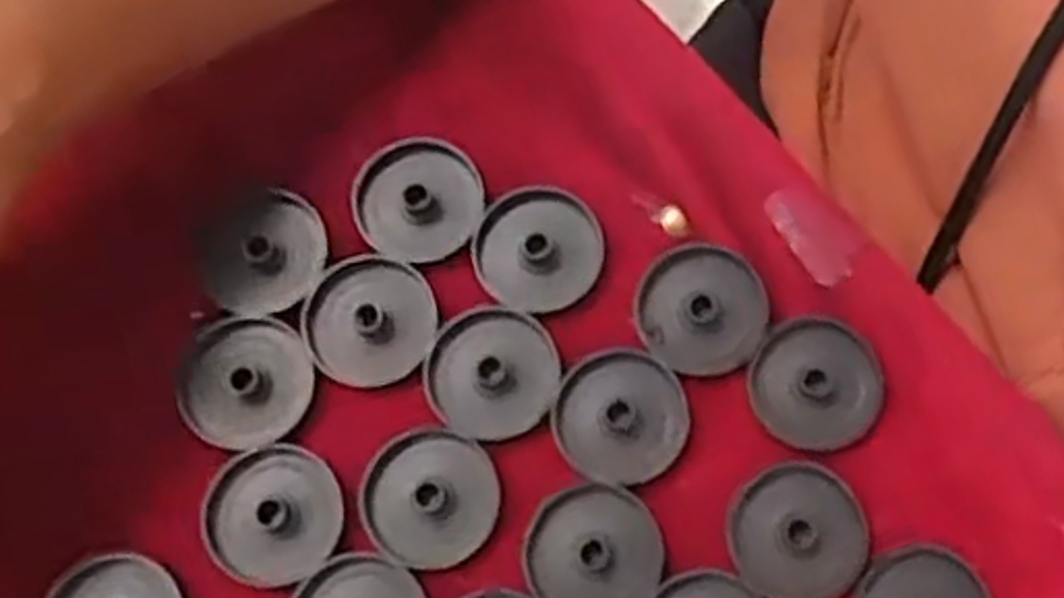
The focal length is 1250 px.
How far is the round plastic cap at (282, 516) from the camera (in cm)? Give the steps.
Endpoints: (274, 444), (274, 589)
True span ~ 3.5 cm
Span in pixels = 589 - 444 = 145 px
Distance = focal length * true span / span in pixels = 1250 * 3.5 / 145 = 30.2 cm
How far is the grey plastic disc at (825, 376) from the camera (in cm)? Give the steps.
Endpoints: (747, 384), (885, 384)
True span ~ 3.5 cm
Span in pixels = 885 - 747 = 138 px
Distance = focal length * true span / span in pixels = 1250 * 3.5 / 138 = 31.7 cm
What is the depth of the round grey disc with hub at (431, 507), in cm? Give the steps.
Endpoints: (430, 427), (430, 571)
True span ~ 3.5 cm
Span in pixels = 571 - 427 = 144 px
Distance = focal length * true span / span in pixels = 1250 * 3.5 / 144 = 30.4 cm
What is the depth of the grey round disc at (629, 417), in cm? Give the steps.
Endpoints: (551, 417), (690, 417)
True span ~ 3.5 cm
Span in pixels = 690 - 551 = 139 px
Distance = focal length * true span / span in pixels = 1250 * 3.5 / 139 = 31.5 cm
